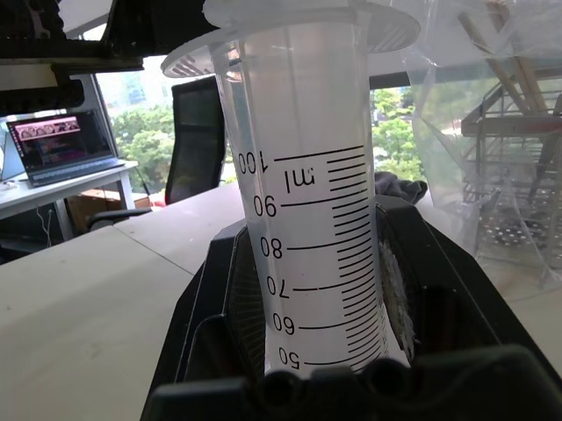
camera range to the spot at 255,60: 72 millimetres
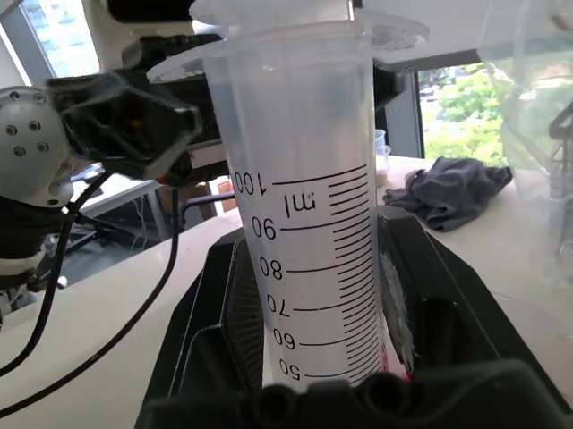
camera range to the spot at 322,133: 70 millimetres
